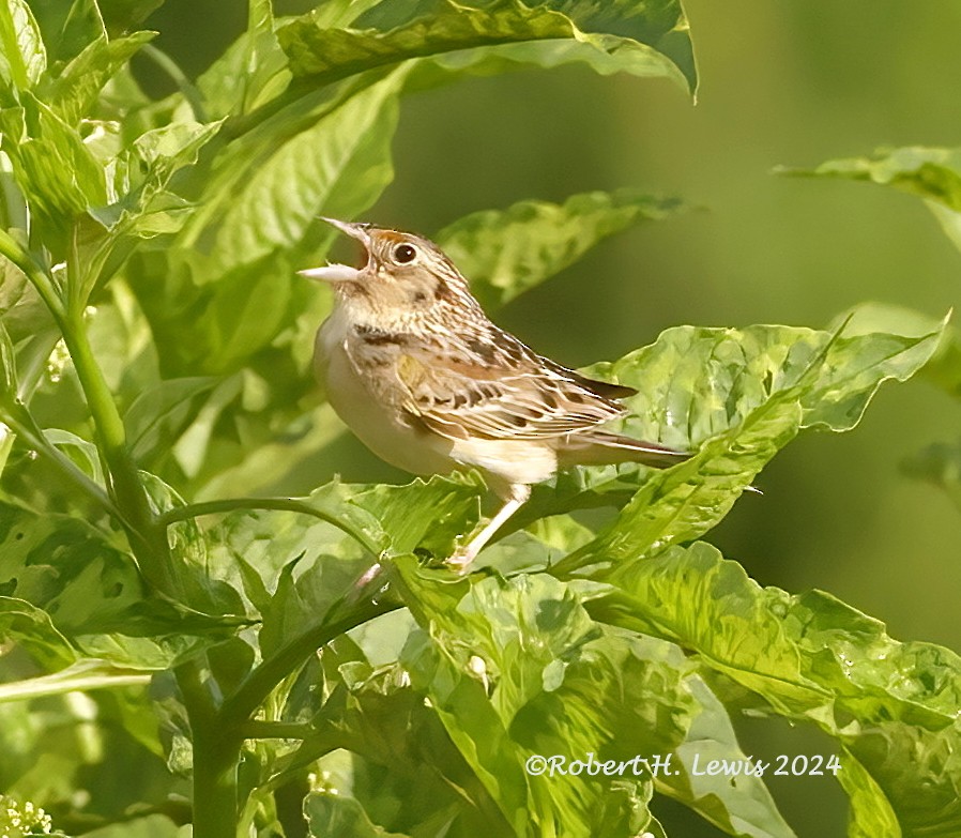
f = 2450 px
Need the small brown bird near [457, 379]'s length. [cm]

13.1 cm

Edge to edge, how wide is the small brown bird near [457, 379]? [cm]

5.4 cm

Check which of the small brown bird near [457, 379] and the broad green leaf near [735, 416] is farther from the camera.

the small brown bird

